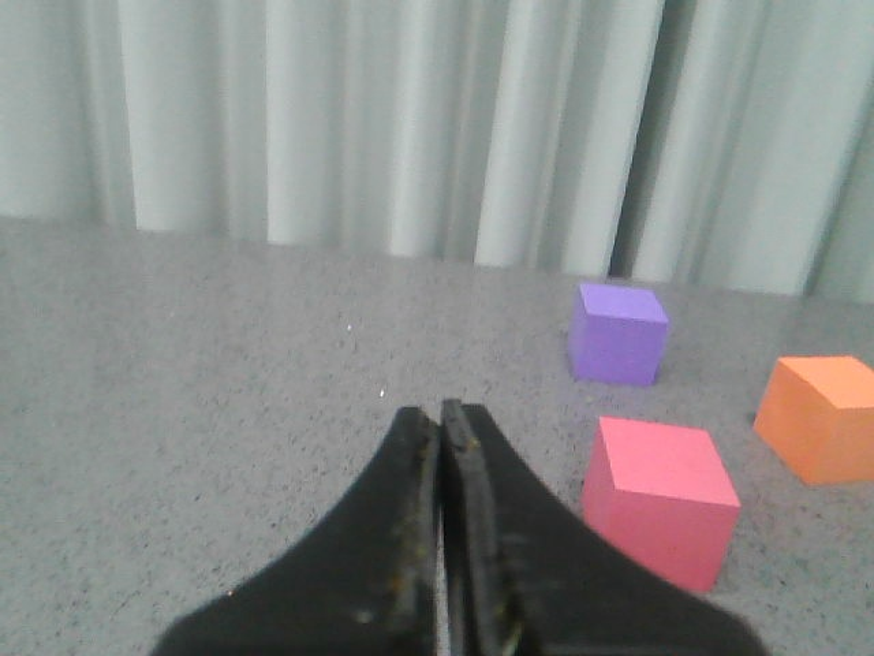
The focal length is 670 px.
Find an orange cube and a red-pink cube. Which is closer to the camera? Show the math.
Orange cube: pixel (814, 417), depth ~ 42.6 cm
Red-pink cube: pixel (660, 498), depth ~ 32.2 cm
Depths: 32.2 < 42.6
Closer to the camera: red-pink cube
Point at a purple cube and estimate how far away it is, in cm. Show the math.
Position in the image: (617, 335)
Opposite edges: (613, 381), (622, 287)
Apparent size = sqrt((622 - 613)**2 + (381 - 287)**2) = 94 px
True size ~ 7.6 cm
Distance = focal length * true size / apparent size = 670 * 7.6 / 94 = 54.2 cm
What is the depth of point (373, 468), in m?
0.096
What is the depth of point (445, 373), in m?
0.514
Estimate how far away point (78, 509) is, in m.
0.360
